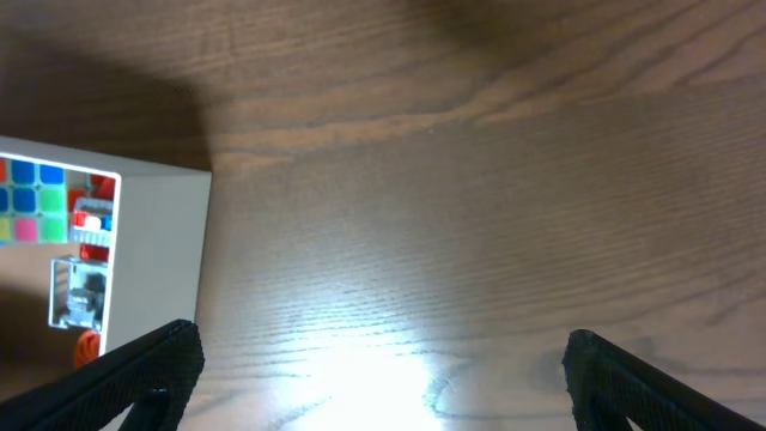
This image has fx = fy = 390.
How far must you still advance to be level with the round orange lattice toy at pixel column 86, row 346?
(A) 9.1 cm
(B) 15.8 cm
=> (B)
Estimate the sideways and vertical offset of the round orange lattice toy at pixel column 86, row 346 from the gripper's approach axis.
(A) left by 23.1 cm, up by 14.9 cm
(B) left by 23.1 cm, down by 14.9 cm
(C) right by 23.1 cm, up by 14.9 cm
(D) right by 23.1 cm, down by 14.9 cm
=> (B)
